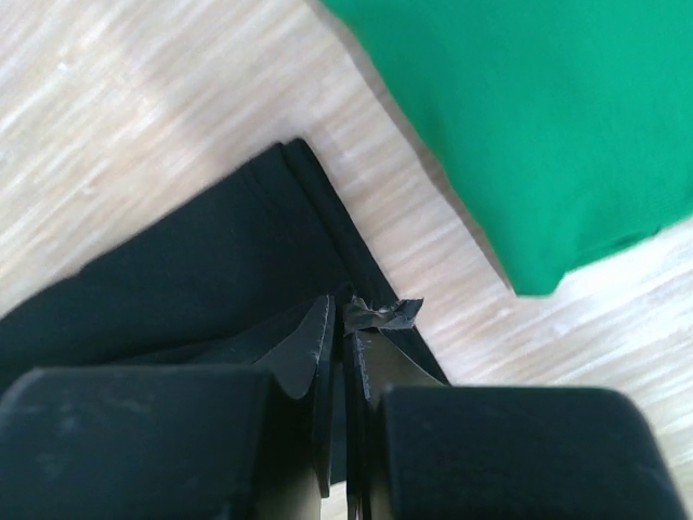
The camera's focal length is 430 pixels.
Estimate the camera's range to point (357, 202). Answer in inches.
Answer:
7.5
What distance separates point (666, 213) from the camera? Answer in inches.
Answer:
6.1
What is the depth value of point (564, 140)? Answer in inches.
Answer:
5.7
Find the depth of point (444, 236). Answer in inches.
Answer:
7.5
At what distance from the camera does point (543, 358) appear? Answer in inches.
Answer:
7.7
